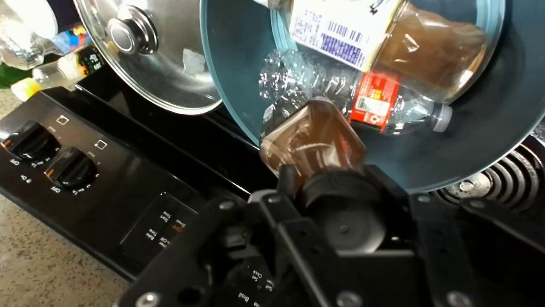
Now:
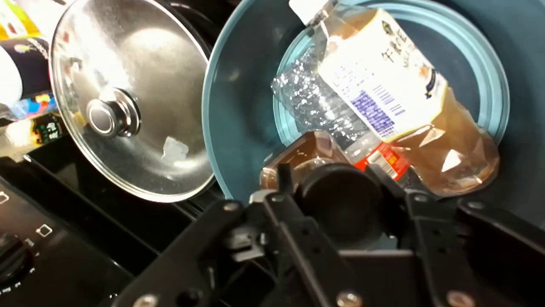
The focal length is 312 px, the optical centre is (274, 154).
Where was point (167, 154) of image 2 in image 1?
[188, 67]
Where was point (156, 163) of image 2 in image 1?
[180, 78]
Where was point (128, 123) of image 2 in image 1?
[147, 40]
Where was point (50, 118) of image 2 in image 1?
[90, 50]
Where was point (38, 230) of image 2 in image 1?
[96, 144]
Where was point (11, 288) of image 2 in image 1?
[84, 189]
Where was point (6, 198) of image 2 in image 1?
[66, 120]
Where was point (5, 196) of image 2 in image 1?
[65, 119]
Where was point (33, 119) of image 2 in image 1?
[77, 52]
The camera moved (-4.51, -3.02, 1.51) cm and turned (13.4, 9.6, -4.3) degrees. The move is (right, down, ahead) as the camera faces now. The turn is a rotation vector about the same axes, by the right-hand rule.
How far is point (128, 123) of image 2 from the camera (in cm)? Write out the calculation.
Same point in image 1: (147, 40)
Lens distortion: small
With the camera's turn undone = (147, 40) rotated by (-13.4, -9.6, 4.3) degrees = (98, 101)
Shift in x = 98 - 128 = -30 px
Pixels from centre = 98 - 274 = -176 px
Depth = (focal length * move right - pixels from centre * move ahead) / shift = (312 * (-4.51) - (-176) * 1.51) / (-30) = (-1407.12 - (-265.76)) / (-30) = -1141.36 / (-30) = 38.0 cm
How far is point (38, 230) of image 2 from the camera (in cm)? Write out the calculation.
Same point in image 1: (96, 144)
Lens distortion: small
With the camera's turn undone = (96, 144) rotated by (-13.4, -9.6, 4.3) degrees = (13, 204)
Shift in y = 204 - 230 = -26 px
Pixels from centre = 204 - 154 = 50 px
Depth = (focal length * move down - pixels from centre * move ahead) / shift = (312 * (-3.02) - 50 * 1.51) / (-26) = (-942.24 - 75.5) / (-26) = -1017.74 / (-26) = 39.1 cm
